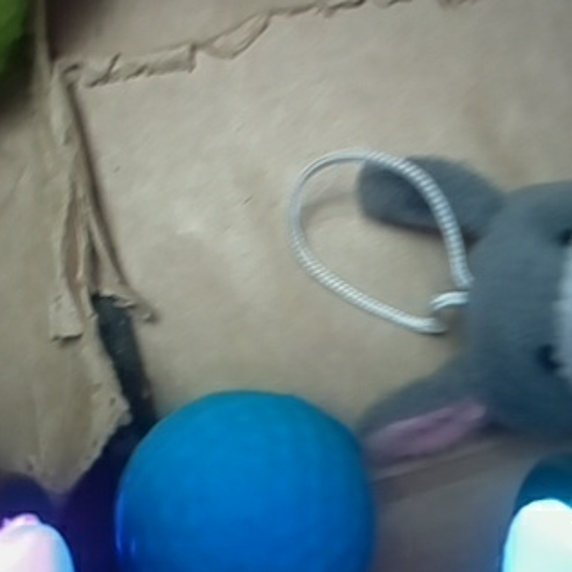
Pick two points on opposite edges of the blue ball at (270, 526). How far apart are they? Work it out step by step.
Physical span ≈ 3.8 cm
Edge pixels: (117, 526), (373, 526)
Span in the image = 373 - 117 = 256 px
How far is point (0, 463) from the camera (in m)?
0.11
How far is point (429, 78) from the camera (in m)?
0.11
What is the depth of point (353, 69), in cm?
11.5
